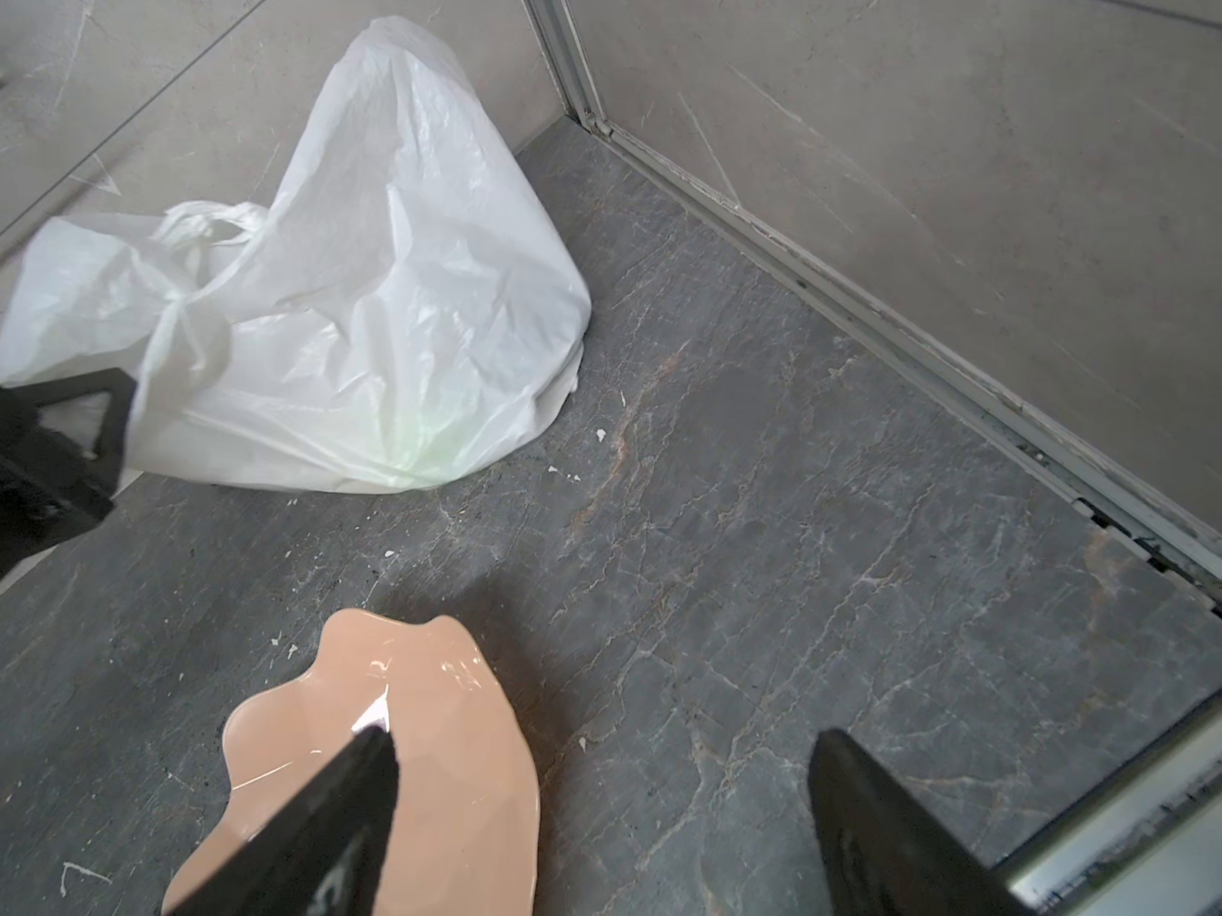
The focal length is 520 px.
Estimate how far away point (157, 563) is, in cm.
55.8
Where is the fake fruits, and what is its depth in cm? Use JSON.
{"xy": [410, 453], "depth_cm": 39.9}
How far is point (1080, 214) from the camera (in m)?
0.253
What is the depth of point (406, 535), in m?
0.449
